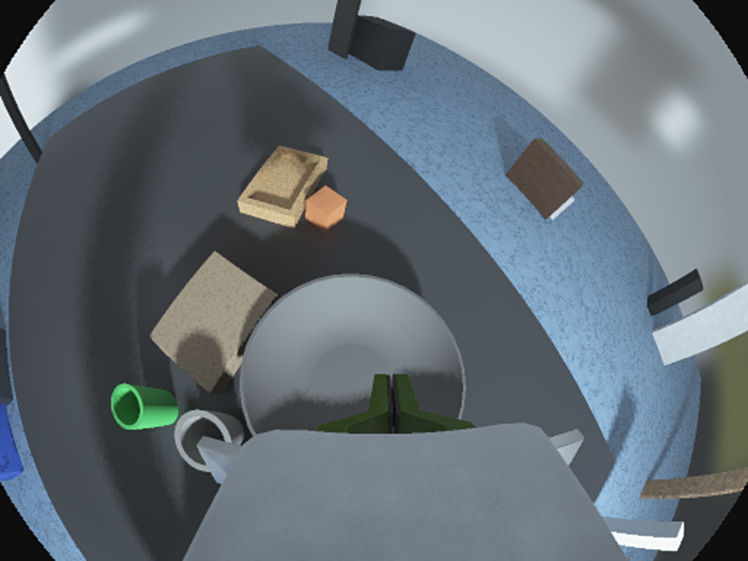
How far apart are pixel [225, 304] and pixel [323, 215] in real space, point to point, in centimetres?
14
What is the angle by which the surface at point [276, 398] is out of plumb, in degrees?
53
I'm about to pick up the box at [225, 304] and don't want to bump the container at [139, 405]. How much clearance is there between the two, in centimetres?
3
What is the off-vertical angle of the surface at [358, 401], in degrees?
90
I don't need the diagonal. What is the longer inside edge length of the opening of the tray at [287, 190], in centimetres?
10
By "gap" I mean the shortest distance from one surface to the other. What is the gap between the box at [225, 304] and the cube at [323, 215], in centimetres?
10
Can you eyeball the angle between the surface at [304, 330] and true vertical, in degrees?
56
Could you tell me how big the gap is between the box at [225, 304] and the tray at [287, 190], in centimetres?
7
